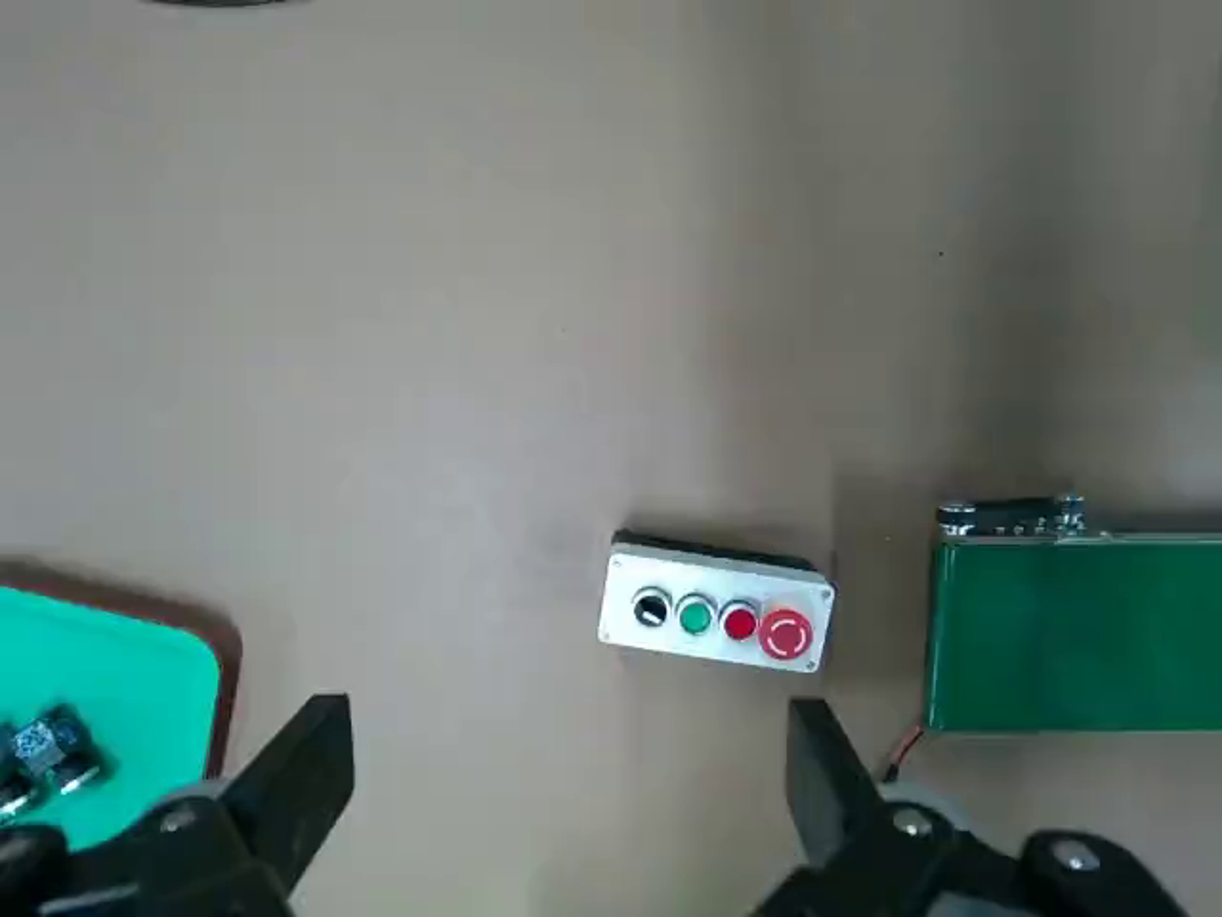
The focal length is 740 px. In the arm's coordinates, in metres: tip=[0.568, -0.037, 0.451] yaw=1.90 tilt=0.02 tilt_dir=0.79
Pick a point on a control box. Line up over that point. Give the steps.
Control box: at (676, 597)
Where the gripper would land: (608, 451)
Error right in the picture ≈ 0.052 m
Error up in the picture ≈ -0.101 m
Picture right, in the arm's axes = (cos(yaw), sin(yaw)) = (cos(1.90), sin(1.90)) = (-0.323, 0.946)
Picture up, in the arm's axes = (-sin(yaw), cos(yaw)) = (-0.946, -0.323)
Move = error right × picture right + error up × picture up = 0.052 × (-0.323, 0.946) + (-0.101) × (-0.946, -0.323) = (0.079, 0.082) m
New position = tip + move = (0.568, -0.037) + (0.079, 0.082) = (0.647, 0.045) m
Distance to move = √(0.079² + 0.082²) = 0.114 m
Already lined up (within 0.02 m)? 0.114 ≥ 0.02, so no
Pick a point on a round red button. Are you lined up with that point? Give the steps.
Round red button: at (787, 635)
Where the gripper would land: (608, 451)
Error right in the picture ≈ 0.131 m
Error up in the picture ≈ -0.124 m
Picture right, in the arm's axes = (cos(yaw), sin(yaw)) = (cos(1.90), sin(1.90)) = (-0.323, 0.946)
Picture up, in the arm's axes = (-sin(yaw), cos(yaw)) = (-0.946, -0.323)
Move = error right × picture right + error up × picture up = 0.131 × (-0.323, 0.946) + (-0.124) × (-0.946, -0.323) = (0.075, 0.164) m
New position = tip + move = (0.568, -0.037) + (0.075, 0.164) = (0.643, 0.127) m
Distance to move = √(0.075² + 0.164²) = 0.180 m
Lined up (within 0.02 m)? 0.180 ≥ 0.02, so no
